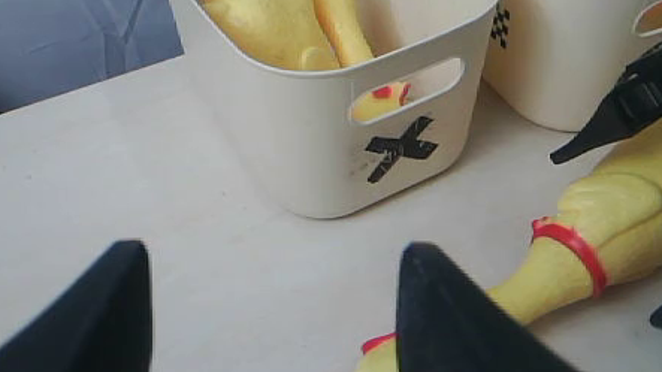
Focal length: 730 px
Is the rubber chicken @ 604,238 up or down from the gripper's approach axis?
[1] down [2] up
[1] down
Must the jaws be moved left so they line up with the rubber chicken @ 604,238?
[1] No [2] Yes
[1] No
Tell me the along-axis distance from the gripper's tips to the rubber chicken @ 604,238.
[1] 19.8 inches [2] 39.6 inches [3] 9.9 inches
[3] 9.9 inches
